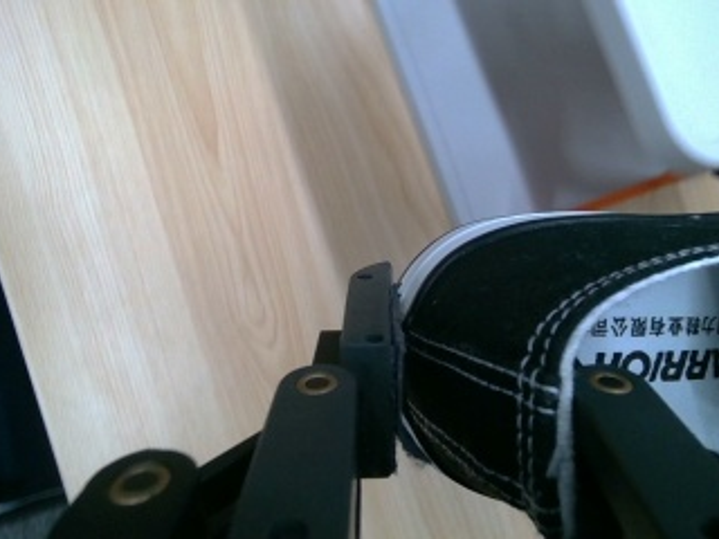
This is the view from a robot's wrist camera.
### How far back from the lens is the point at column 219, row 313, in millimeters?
Estimated at 285mm.

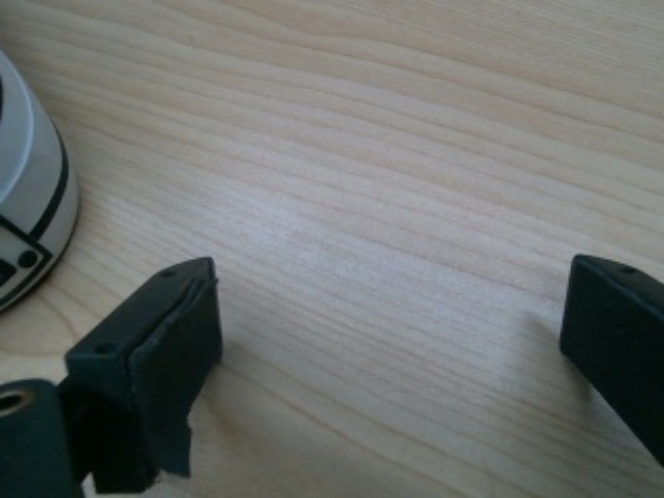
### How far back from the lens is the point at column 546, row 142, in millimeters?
Estimated at 133mm.

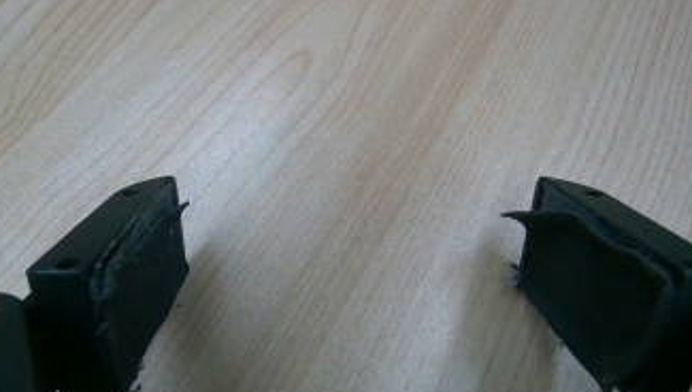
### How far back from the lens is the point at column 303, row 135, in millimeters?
Estimated at 119mm.

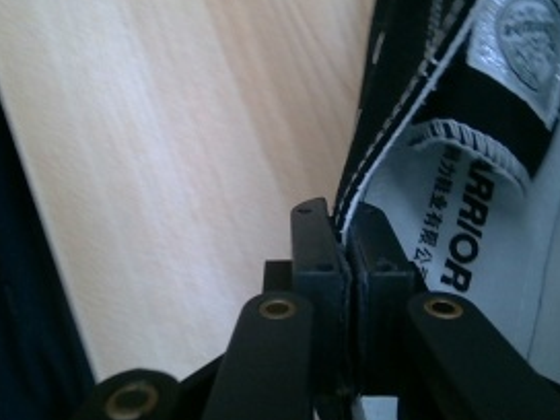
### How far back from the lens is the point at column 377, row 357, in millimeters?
Estimated at 80mm.

